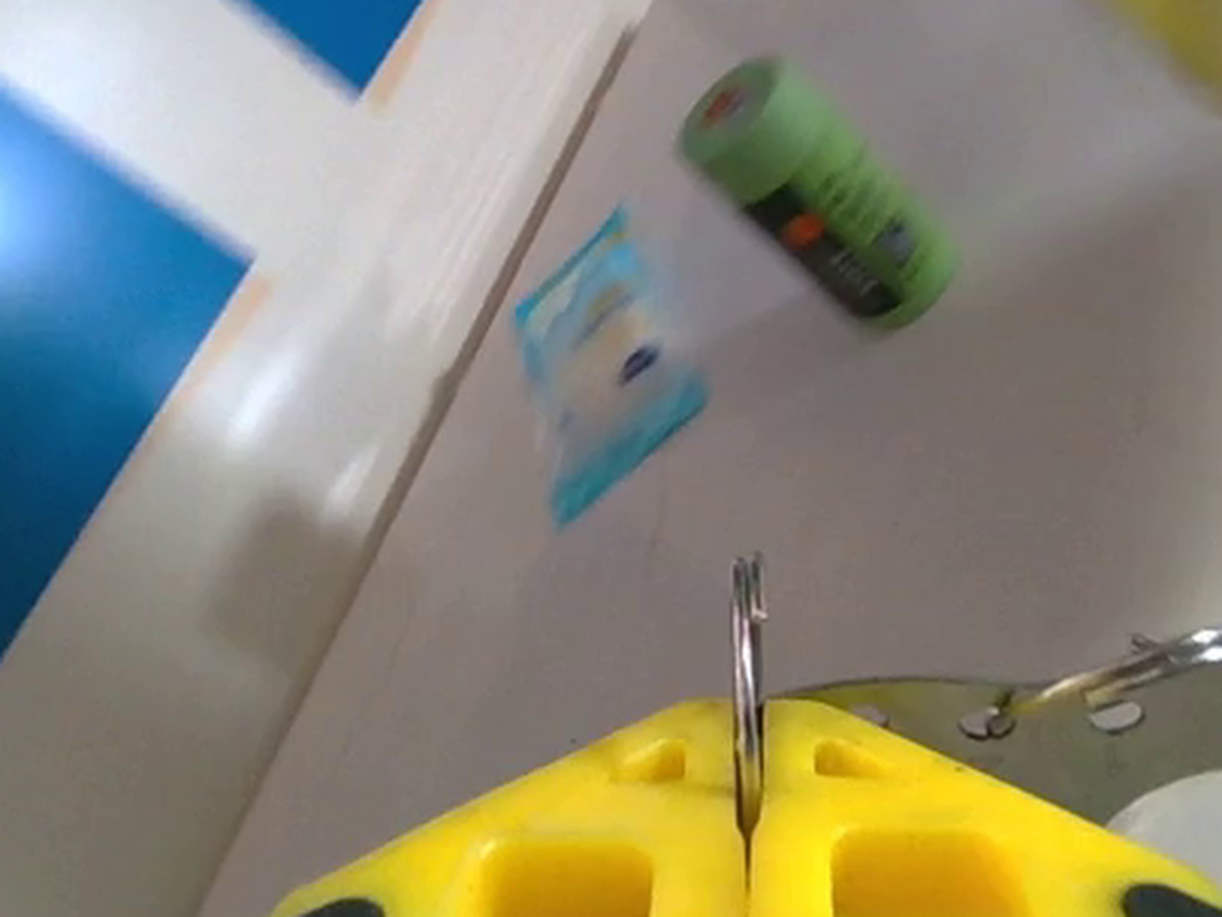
How big is the green cylinder along its longest side?
1. 12 centimeters
2. 16 centimeters
3. 8 centimeters
4. 6 centimeters
Answer:
1.
Compared to 2 centimeters, is the green cylinder wider?
1. Yes
2. No
Answer:
1.
